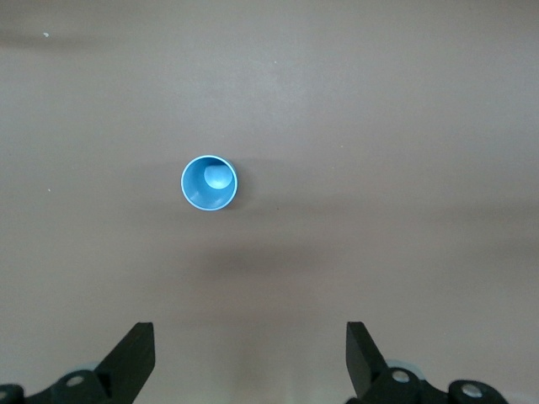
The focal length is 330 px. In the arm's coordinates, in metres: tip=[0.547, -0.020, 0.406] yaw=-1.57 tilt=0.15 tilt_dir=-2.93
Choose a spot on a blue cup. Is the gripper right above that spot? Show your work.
Blue cup: at (208, 177)
Spot straight below the gripper: (258, 186)
Gap right in the picture ≈ -0.084 m
Gap up in the picture ≈ 0.019 m
Picture right, in the arm's axes = (cos(yaw), sin(yaw)) = (cos(-1.57), sin(-1.57)) = (0.001, -1.000)
Picture up, in the arm's axes = (-sin(yaw), cos(yaw)) = (1.000, 0.001)
Move = gap right * picture right + gap up * picture up = -0.084 * (0.001, -1.000) + 0.019 * (1.000, 0.001) = (0.019, 0.084) m
New position = tip + move = (0.547, -0.020) + (0.019, 0.084) = (0.566, 0.064) m
Distance to move = sqrt(0.019^2 + 0.084^2) = 0.086 m
Lined up (within 0.02 m)? 0.086 >= 0.02, so no
